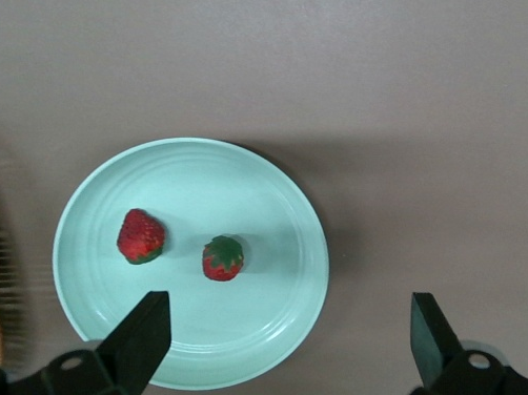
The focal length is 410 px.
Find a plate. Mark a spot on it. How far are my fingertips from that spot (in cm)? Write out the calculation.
Where the fingertips would meet: pixel (292, 301), depth ≈ 16.4 cm
Plate: pixel (283, 206), depth ≈ 31.2 cm
Forward = object depth - fingertip depth = 31.2 - 16.4 = 14.8 cm
Right of the fingertips ≈ -1.6 cm
Down from the fingertips ≈ -1.7 cm
Total distance = sqrt(forward^2 + right^2 + down^2) = sqrt(14.8^2 + (-1.6)^2 + (-1.7)^2) = 15.0 cm
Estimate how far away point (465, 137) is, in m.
0.315
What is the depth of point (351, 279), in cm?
33.1
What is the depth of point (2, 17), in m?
0.287
